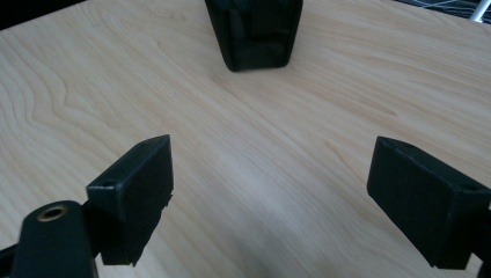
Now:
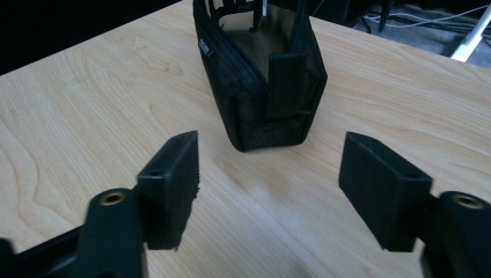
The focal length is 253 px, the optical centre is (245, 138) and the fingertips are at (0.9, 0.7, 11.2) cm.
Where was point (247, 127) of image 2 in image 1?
[238, 46]
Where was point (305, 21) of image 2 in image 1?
out of view
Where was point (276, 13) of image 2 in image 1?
out of view
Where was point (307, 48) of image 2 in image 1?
out of view
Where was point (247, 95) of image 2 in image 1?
[237, 11]
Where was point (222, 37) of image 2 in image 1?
out of view
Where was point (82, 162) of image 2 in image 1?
[102, 80]
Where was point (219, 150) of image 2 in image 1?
[215, 71]
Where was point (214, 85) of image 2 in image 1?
[211, 5]
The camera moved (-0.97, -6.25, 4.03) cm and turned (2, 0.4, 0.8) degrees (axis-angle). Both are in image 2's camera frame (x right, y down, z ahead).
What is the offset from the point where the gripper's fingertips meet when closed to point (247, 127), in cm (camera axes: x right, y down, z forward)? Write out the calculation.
Same point in image 1: (238, 46)
Lens distortion: small
With the camera's turn undone = (238, 46) rotated by (-2, -0.4, -0.8) degrees = (235, 56)
Shift in y = 56 - 127 = -71 px
Pixels from centre = 56 - 138 = -82 px
Depth = (focal length * move down - pixels from centre * move ahead) / shift = (253 * (-6.25) - (-82) * 4.03) / (-71) = (-1581.25 - (-330.46)) / (-71) = -1250.79 / (-71) = 17.6 cm
Right of the camera = (x - centre x) * depth / focal length = (247 - 245) * 17.6 / 253 = 0.1 cm
Down from the camera = (y - centre y) * depth / focal length = (127 - 138) * 17.6 / 253 = -0.8 cm
From the fingertips = (right, down, depth) - fingertips = (0.1, -0.8, 17.6) - (0.9, 0.7, 11.2) = (-0.8, -1.5, 6.4) cm
Would the fingertips close on that exact spot? no
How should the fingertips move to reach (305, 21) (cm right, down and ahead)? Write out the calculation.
Same point in image 1: out of view, so can't triangulate
Depth: about 17.6 cm
Right of the camera = (x - centre x) * depth / focal length = (305 - 245) * 17.6 / 253 = 4.2 cm
Down from the camera = (y - centre y) * depth / focal length = (21 - 138) * 17.6 / 253 = -8.1 cm
From the fingertips = (right, down, depth) - fingertips = (4.2, -8.1, 17.6) - (0.9, 0.7, 11.2) = (3.3, -8.8, 6.4) cm
Would the fingertips close on that exact spot? no
